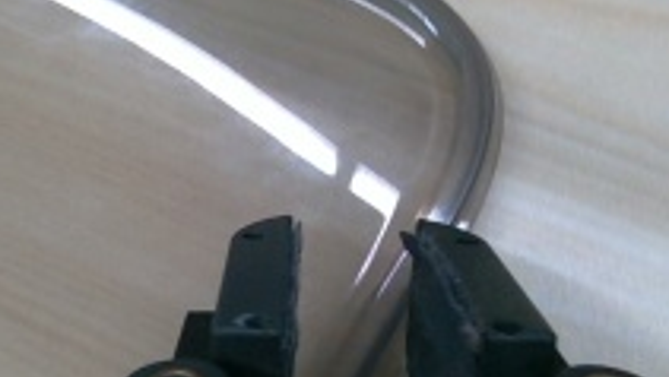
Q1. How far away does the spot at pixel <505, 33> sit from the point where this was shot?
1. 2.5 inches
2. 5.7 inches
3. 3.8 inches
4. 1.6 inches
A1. 2

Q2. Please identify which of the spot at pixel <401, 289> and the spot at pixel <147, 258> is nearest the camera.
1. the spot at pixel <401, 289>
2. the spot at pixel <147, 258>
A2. 1

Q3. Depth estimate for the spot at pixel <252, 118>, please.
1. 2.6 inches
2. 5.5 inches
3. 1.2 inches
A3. 2

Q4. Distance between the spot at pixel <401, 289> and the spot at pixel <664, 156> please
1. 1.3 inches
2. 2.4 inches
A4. 2

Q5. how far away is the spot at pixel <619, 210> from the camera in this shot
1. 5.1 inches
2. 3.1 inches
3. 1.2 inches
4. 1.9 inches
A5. 1

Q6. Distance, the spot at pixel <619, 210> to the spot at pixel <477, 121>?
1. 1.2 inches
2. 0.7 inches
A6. 1

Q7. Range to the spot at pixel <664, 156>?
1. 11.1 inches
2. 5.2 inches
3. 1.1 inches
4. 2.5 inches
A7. 2

